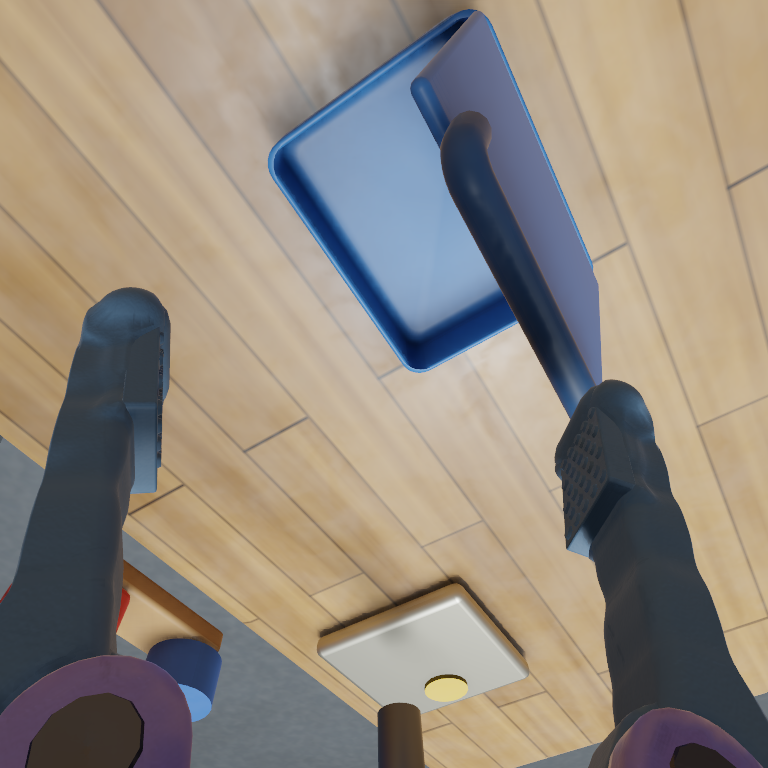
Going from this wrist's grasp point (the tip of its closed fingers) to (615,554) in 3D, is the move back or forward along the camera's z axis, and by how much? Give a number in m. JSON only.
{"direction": "back", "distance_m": 0.035}

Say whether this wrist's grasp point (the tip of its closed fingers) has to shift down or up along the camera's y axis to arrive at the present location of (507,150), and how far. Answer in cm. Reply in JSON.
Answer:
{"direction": "up", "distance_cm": 8.4}

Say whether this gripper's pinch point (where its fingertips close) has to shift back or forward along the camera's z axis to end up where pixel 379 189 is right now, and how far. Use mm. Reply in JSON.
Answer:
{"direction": "forward", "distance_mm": 166}

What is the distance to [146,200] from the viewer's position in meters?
0.304

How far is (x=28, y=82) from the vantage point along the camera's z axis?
0.272 m

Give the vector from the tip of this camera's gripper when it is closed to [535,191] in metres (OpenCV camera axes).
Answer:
(0.062, -0.077, 0.077)

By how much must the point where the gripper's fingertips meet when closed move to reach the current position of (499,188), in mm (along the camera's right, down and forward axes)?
(30, -49, -2)

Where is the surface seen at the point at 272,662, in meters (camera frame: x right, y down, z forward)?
(-0.425, 1.062, 2.030)

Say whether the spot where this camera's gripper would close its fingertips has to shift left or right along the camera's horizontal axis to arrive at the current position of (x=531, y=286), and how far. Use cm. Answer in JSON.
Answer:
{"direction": "right", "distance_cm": 4.1}

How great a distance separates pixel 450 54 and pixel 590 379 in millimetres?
109

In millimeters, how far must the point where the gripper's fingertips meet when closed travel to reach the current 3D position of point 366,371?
233

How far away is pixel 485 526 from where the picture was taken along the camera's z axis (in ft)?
1.487

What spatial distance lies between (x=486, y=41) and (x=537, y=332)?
13.3 centimetres

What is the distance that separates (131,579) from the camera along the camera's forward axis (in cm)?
45.5

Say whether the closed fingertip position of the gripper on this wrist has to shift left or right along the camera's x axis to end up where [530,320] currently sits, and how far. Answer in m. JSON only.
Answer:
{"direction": "right", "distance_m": 0.043}

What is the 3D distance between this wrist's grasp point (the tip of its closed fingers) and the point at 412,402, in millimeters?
249

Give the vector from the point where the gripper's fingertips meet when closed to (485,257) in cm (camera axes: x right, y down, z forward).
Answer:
(2.8, -3.4, 0.8)

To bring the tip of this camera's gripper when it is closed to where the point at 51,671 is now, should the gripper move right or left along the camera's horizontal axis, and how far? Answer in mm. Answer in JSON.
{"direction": "left", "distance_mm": 33}

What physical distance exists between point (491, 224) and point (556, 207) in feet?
0.405

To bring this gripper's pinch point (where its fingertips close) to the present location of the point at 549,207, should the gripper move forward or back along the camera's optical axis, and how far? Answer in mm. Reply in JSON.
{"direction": "forward", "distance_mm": 92}
